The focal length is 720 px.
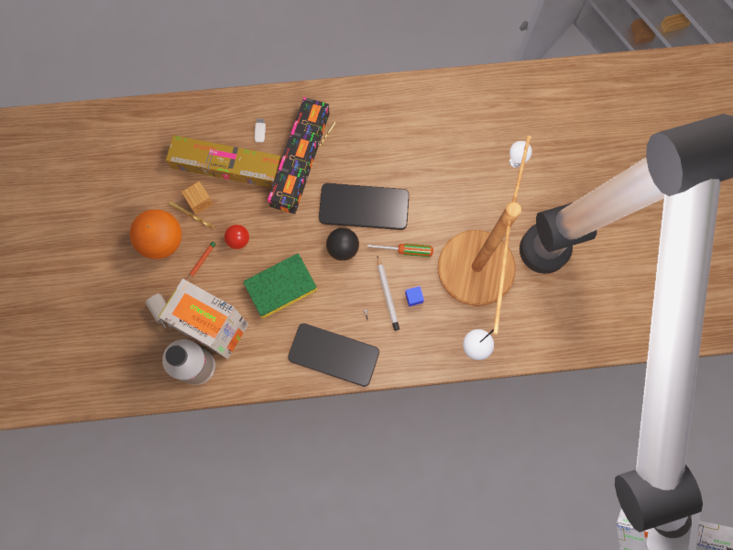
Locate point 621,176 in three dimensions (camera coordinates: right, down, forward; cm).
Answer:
(30.0, -11.6, 85.0)

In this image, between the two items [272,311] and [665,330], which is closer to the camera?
[665,330]

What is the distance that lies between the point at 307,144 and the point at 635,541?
2.675ft

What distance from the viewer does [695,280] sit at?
731 mm

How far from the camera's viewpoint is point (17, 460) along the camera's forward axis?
2.009m

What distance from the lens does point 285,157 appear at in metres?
1.253

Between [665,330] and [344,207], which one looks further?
[344,207]

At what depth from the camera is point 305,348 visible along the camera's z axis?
3.960 ft

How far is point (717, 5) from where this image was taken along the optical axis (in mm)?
1892

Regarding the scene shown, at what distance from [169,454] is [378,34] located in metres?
1.442

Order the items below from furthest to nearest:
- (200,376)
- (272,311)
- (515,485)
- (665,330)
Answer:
1. (515,485)
2. (272,311)
3. (200,376)
4. (665,330)

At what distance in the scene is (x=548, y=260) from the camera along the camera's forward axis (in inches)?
47.99

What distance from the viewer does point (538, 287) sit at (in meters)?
1.244

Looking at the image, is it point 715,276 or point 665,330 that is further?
point 715,276

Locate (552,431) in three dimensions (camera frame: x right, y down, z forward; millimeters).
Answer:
(527, 441, 2041)

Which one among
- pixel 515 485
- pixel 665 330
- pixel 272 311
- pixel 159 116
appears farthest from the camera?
pixel 515 485

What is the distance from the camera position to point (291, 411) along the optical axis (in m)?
2.048

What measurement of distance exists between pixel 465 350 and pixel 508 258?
29.7 cm

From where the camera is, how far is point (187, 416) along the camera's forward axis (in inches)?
80.37

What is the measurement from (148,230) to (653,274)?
0.859 metres

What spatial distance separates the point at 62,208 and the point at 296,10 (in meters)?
1.346

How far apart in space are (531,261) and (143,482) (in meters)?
1.328

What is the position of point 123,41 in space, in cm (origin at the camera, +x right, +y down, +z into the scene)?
(-78.1, -74.8, 231.8)
